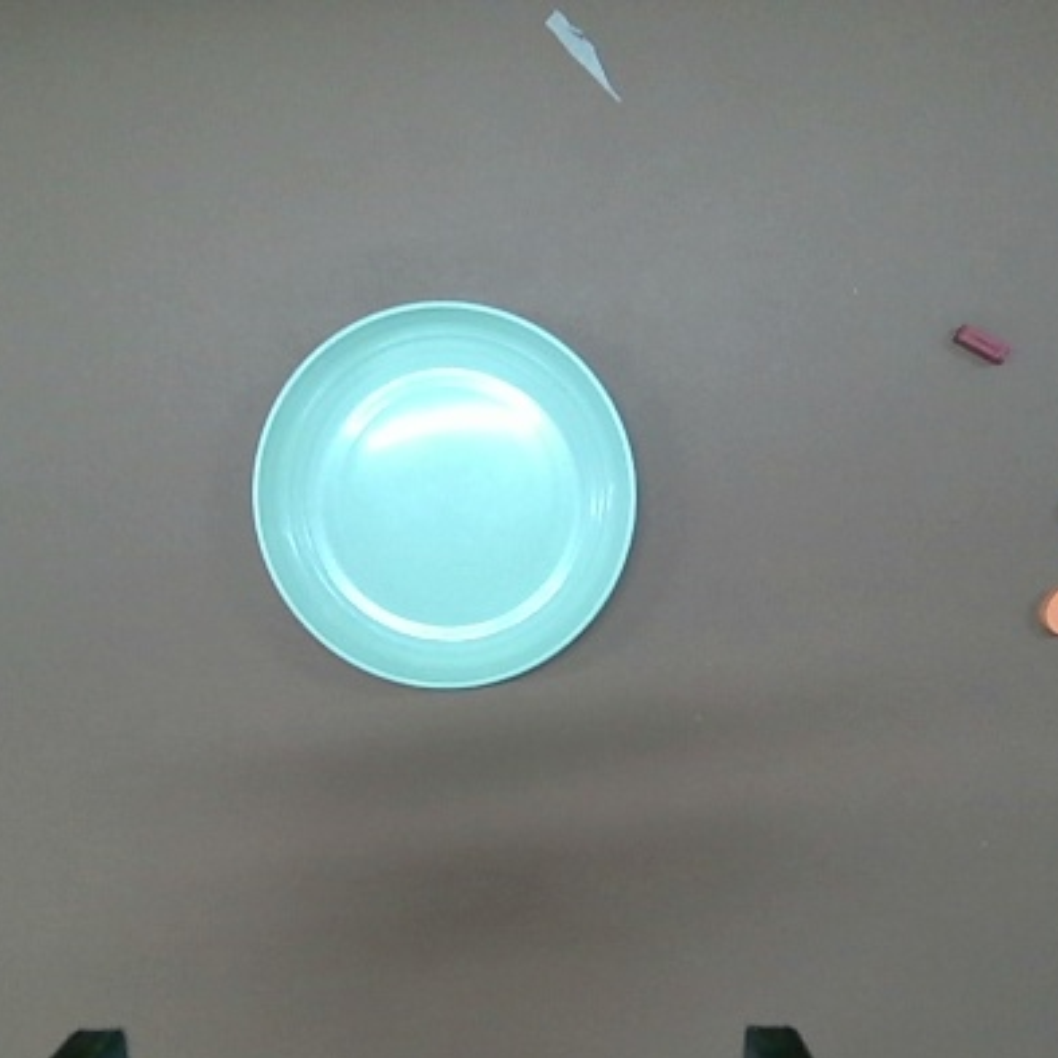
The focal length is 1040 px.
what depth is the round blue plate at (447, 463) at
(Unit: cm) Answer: ~55.1 centimetres
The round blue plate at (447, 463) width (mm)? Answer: ~197 millimetres
